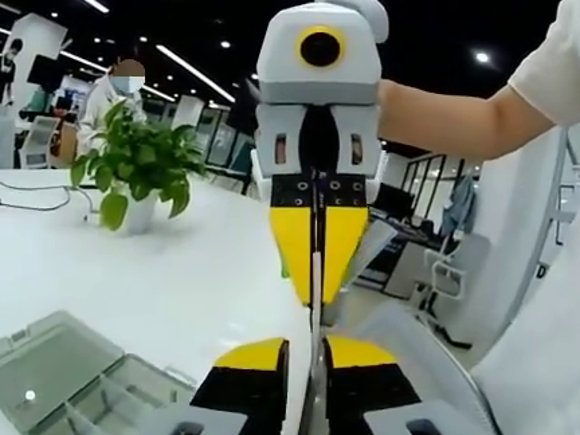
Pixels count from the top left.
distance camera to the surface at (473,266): 209.9 cm
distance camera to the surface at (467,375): 18.7 cm
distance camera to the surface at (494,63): 226.2 cm
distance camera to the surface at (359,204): 13.3 cm
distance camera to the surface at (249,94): 203.1 cm
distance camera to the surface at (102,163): 54.3 cm
